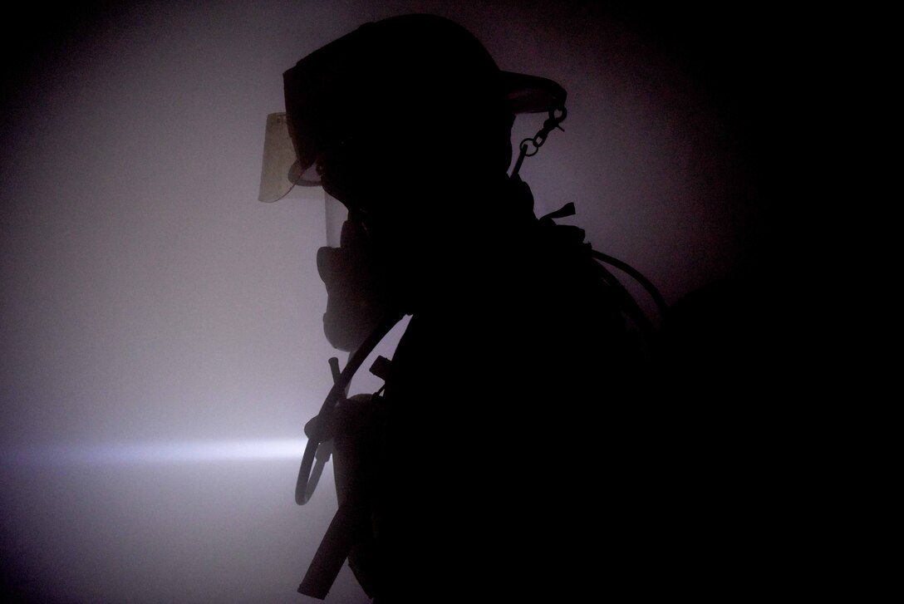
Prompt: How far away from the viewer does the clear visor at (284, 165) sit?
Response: 21 in

